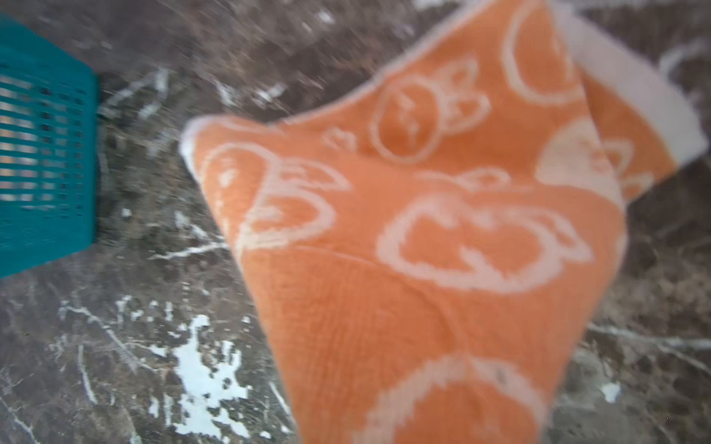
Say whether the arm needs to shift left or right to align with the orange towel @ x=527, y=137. right
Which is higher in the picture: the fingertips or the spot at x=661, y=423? the fingertips
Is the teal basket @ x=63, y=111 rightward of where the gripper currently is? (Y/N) N
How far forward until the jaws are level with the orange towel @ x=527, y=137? 7.2 centimeters
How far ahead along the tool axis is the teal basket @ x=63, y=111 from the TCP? 21.4 centimeters
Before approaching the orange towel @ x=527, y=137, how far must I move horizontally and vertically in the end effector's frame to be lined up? right: 9.2 centimeters; up: 6.6 centimeters
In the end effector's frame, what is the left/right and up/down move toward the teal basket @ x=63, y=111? left: 29.2 centimeters; up: 6.8 centimeters
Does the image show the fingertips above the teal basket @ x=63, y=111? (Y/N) N
